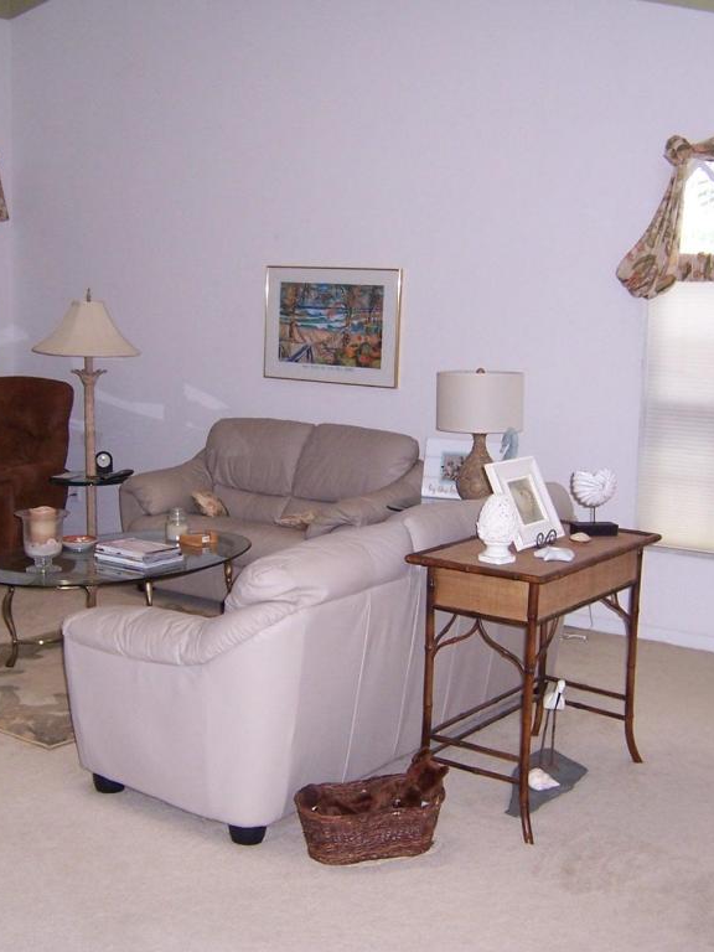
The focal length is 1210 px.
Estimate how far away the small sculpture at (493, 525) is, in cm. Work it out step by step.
Endpoints: (493, 494), (496, 565)
Actual size ≈ 21.4 cm
Apparent size = sqrt((496 - 493)^2 + (565 - 494)^2) = 71 px
Distance = focal length * actual size / apparent size = 1210 * 21.4 / 71 = 364.7 cm
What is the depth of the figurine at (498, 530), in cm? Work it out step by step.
Endpoints: (493, 494), (496, 565)
Actual size ≈ 21.4 cm
Apparent size = sqrt((496 - 493)^2 + (565 - 494)^2) = 71 px
Distance = focal length * actual size / apparent size = 1210 * 21.4 / 71 = 364.7 cm
